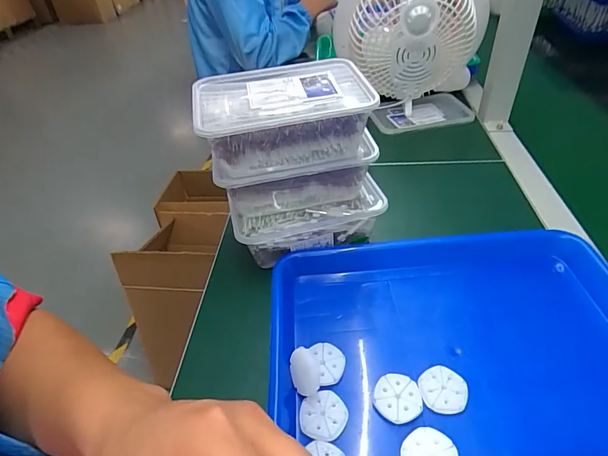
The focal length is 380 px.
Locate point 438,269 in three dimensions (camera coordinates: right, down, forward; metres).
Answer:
(0.147, 0.045, 0.417)

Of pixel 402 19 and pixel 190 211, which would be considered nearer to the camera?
pixel 402 19

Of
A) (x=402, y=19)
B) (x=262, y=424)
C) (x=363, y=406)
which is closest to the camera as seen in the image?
(x=262, y=424)

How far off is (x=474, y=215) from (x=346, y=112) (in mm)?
366

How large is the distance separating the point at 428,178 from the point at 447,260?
21.6cm

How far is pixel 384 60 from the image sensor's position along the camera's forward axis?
2.079 ft

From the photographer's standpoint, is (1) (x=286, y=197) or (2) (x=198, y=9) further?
(2) (x=198, y=9)

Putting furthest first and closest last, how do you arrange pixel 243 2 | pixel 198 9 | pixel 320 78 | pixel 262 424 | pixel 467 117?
pixel 198 9, pixel 243 2, pixel 467 117, pixel 320 78, pixel 262 424

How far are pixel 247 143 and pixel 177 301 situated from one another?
645 mm

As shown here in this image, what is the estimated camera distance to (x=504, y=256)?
415mm

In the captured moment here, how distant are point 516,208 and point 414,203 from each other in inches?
6.04

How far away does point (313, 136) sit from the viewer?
1.233 feet

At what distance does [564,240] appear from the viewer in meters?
0.403

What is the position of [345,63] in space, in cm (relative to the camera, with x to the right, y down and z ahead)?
(4.4, -17.4, 40.3)

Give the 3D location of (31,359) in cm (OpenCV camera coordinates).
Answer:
(-22.9, 11.0, 32.1)

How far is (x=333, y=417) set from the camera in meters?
0.306

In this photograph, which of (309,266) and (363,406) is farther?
(309,266)

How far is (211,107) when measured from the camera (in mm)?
368

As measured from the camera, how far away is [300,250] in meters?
0.427

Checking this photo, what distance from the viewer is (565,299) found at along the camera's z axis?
389mm

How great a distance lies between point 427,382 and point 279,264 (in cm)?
18.3

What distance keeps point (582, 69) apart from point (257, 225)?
41.58 inches

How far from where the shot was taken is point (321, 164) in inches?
15.17
